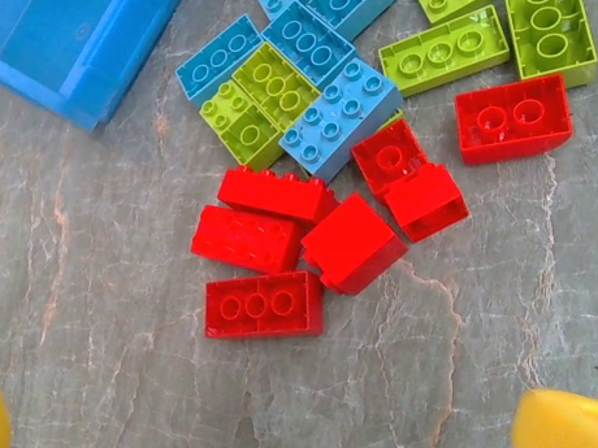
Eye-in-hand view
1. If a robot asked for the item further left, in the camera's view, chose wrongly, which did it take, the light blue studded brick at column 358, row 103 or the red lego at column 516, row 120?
the red lego
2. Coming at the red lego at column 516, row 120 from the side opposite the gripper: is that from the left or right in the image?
right
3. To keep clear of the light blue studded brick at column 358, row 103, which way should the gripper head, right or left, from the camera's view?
left
